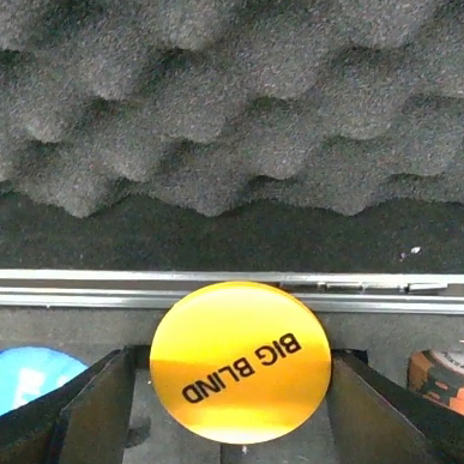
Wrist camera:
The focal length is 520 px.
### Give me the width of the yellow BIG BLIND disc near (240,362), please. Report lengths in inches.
1.7

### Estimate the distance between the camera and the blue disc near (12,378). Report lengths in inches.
6.5

